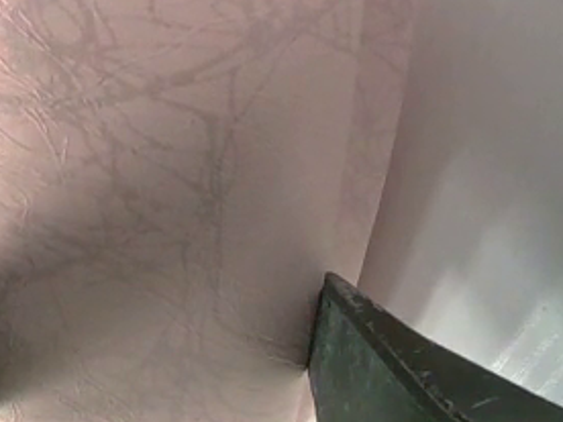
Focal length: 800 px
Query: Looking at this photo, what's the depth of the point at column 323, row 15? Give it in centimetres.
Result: 11.6 centimetres
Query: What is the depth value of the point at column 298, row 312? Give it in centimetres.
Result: 14.1 centimetres
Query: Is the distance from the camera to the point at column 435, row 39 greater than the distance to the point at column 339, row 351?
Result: yes
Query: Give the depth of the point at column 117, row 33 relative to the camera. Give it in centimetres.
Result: 10.9 centimetres
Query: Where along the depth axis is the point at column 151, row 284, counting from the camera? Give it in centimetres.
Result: 12.9 centimetres
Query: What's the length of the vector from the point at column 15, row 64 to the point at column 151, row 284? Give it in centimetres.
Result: 4.2 centimetres
